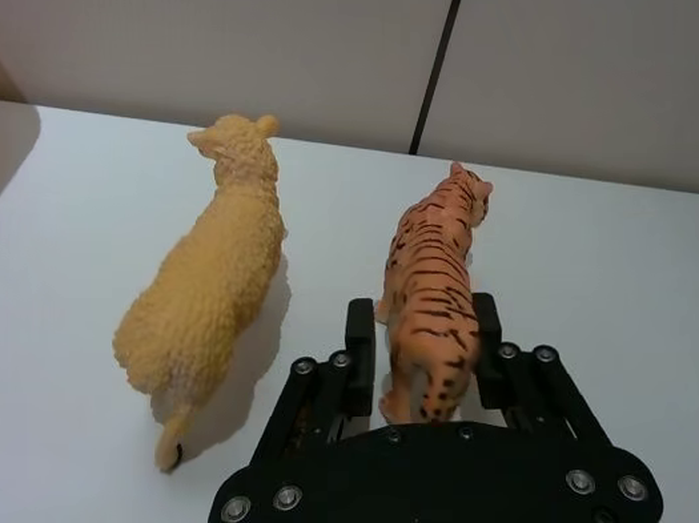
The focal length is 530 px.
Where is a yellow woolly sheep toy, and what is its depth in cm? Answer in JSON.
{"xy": [217, 264], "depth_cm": 13.2}
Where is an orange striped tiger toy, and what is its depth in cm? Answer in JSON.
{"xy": [430, 304], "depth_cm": 15.3}
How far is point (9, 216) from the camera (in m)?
0.187
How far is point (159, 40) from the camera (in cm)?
23.1
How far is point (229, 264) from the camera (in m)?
0.134
